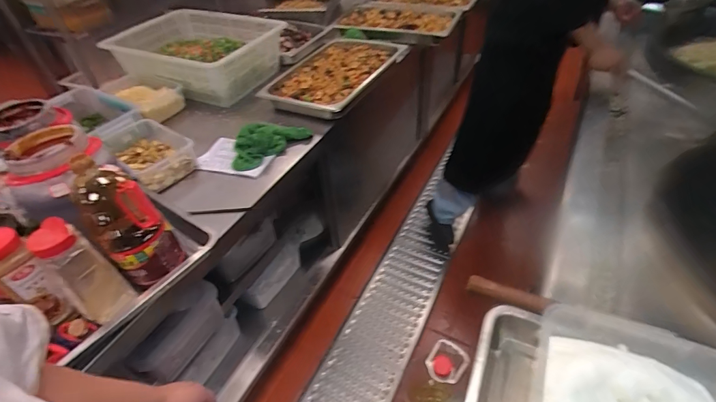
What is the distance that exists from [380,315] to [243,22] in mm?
1296

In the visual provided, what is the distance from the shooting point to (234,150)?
41.79 inches

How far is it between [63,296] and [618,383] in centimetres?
89.3

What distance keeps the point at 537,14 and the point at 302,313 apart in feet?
4.241

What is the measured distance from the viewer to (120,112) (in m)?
1.167

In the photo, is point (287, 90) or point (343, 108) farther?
point (287, 90)

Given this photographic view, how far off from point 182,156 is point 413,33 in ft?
3.003

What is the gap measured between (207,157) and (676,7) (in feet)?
6.226

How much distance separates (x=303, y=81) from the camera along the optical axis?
1.248m

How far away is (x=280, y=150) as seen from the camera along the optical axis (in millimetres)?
1077

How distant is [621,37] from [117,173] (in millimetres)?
1674

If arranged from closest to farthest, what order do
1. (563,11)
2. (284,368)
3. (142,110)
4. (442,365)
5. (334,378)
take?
(442,365), (563,11), (142,110), (334,378), (284,368)

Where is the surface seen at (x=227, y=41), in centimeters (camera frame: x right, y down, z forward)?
(-46.1, -56.2, 133.8)

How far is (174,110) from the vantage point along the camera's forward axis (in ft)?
4.051

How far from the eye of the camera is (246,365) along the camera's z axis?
1.277 m

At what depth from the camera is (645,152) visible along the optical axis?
103.9 centimetres

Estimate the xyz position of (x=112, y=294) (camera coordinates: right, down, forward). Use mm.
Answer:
(-458, 173, 705)

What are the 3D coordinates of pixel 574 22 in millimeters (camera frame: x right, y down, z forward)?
(683, -562, 1194)

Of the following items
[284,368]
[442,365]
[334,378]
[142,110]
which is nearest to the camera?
[442,365]

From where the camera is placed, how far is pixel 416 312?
157.3 centimetres

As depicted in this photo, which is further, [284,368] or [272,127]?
[284,368]

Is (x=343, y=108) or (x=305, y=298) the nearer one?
(x=343, y=108)

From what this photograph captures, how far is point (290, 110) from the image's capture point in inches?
47.76
